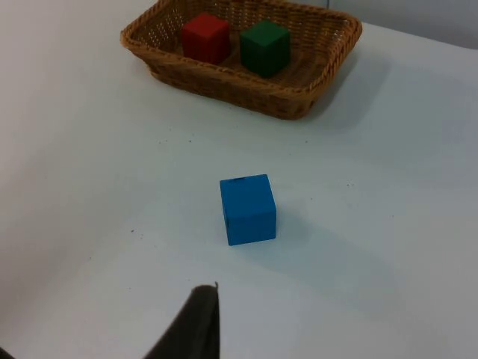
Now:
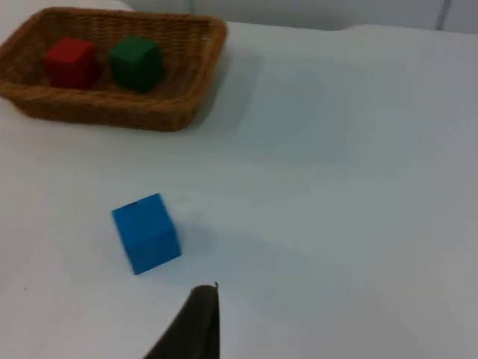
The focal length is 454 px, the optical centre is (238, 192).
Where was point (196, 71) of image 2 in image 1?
[321, 65]
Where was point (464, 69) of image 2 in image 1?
out of view
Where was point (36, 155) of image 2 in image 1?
[158, 118]
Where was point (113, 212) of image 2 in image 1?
[221, 182]
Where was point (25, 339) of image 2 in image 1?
[123, 279]
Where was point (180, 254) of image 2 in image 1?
[275, 237]
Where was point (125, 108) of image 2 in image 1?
[249, 88]
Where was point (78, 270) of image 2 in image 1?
[179, 229]
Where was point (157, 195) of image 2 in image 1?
[265, 176]
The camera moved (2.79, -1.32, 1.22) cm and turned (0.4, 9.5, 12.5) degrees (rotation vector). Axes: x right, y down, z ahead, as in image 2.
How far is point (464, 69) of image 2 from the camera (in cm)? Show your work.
Same point in image 1: out of view, so can't triangulate
Depth by eye ≈ 62.9 cm
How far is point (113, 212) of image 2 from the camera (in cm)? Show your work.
Same point in image 1: (221, 182)
Lens distortion: small
With the camera's turn undone = (221, 182) rotated by (-0.4, -9.5, -12.5) degrees = (144, 197)
Parallax in x = 144 - 113 = 31 px
Pixels from centre = 144 - 238 = -94 px
Depth = (focal length × move right - pixels from centre × move ahead) / parallax = (454 × 2.79 - (-94) × 1.22) / 31 = (1266.66 - (-114.68)) / 31 = 1381.34 / 31 = 44.6 cm
